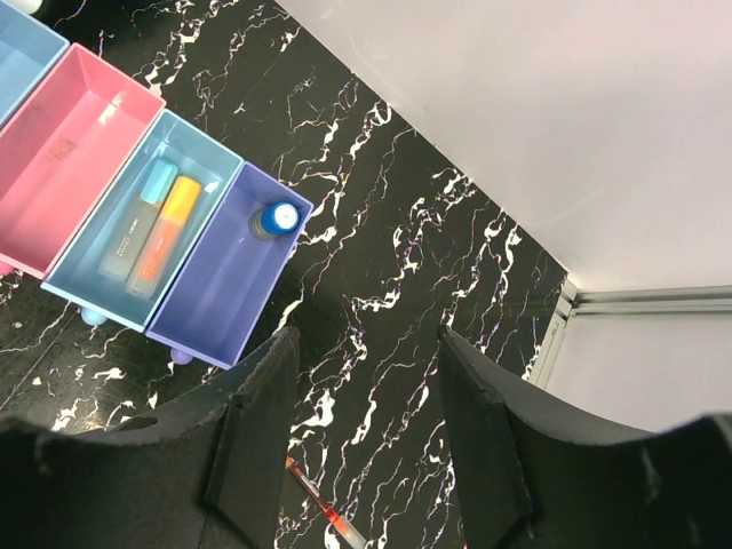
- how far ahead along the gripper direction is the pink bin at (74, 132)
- 10.6 in
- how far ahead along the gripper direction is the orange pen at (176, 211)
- 9.1 in
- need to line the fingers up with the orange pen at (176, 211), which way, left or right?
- left
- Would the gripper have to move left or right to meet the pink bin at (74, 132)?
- left
